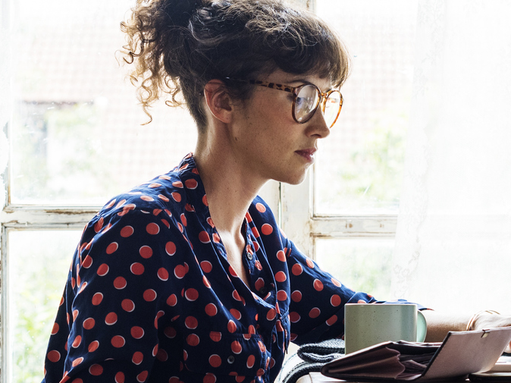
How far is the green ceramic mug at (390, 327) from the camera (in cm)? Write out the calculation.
Endpoints: (344, 328), (426, 324)
Physical span ≈ 14.3 cm
Span in pixels = √((426 - 344)² + (328 - 324)²) = 82 px
Focal length ≈ 1190 px
Depth = focal length × physical span / span in pixels = 1190 × 14.3 / 82 = 207.5 cm
